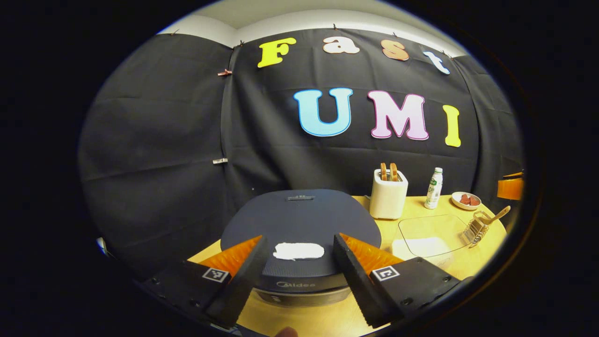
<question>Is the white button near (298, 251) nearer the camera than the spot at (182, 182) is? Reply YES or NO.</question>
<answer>YES.</answer>
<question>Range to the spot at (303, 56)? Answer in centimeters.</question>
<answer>68</answer>
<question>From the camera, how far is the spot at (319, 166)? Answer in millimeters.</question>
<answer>811</answer>
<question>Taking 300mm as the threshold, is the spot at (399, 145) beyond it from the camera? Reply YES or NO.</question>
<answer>YES.</answer>
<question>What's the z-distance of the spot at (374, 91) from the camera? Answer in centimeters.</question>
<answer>64</answer>
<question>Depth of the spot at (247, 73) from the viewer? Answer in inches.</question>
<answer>31</answer>
